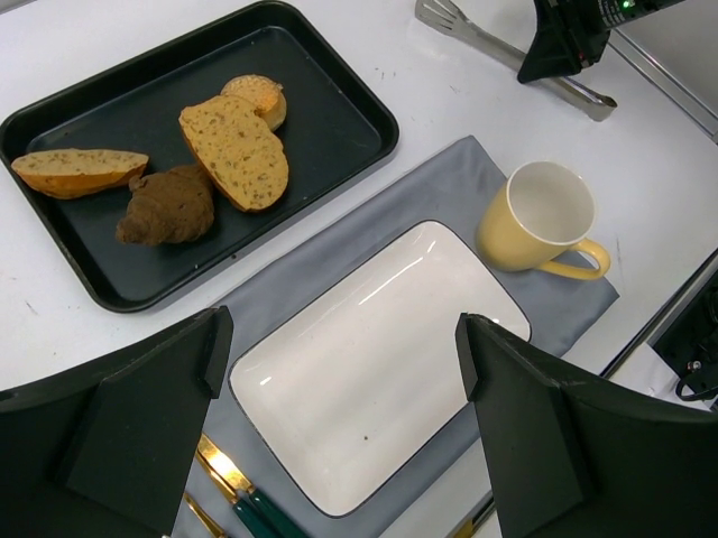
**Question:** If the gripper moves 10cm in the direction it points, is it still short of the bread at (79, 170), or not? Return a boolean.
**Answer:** true

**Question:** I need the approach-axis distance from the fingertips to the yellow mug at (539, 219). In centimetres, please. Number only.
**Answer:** 22.8

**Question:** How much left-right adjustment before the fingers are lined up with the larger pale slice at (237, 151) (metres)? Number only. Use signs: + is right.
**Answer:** -0.111

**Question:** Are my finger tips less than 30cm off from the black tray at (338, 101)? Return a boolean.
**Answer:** false

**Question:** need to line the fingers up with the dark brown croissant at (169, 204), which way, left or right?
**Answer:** left

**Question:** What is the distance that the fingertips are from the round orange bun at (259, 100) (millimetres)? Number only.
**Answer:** 356

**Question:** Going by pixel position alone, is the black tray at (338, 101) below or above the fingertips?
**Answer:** above

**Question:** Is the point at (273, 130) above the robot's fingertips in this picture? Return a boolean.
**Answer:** true

